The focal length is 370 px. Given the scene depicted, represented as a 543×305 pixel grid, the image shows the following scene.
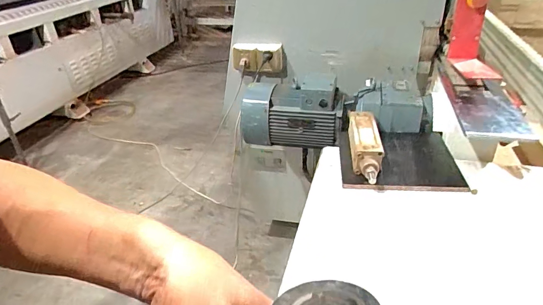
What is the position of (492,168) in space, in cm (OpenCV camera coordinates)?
(53.3, 3.9, 90.1)

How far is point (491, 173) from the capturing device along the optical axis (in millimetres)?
886

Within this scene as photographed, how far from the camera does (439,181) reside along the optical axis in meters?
0.881

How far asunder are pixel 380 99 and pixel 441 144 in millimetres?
209

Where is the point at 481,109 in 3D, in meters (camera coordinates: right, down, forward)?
(0.512, -0.106, 0.911)

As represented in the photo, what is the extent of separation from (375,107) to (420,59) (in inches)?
13.46

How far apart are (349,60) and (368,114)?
41.2 centimetres

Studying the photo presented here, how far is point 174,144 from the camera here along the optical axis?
2.849 m

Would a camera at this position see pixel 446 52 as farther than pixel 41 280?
No

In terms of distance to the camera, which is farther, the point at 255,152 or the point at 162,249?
the point at 255,152

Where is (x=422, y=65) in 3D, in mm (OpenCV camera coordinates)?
(512, -293, 1267)

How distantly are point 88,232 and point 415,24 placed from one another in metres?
1.114

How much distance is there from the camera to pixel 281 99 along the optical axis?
3.747 ft

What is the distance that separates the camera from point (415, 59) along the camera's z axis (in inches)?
49.05

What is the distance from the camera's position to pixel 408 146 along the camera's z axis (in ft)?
3.217

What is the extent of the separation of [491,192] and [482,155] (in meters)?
0.222

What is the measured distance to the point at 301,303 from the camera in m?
0.239

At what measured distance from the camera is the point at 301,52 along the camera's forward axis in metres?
1.440

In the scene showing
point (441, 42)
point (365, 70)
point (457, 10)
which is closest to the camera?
point (457, 10)

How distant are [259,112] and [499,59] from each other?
82.7 cm

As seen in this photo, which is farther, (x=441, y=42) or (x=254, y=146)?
(x=254, y=146)

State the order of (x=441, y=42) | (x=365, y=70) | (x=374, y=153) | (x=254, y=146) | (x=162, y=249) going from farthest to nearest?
(x=254, y=146)
(x=365, y=70)
(x=441, y=42)
(x=374, y=153)
(x=162, y=249)

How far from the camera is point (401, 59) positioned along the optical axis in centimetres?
125.3
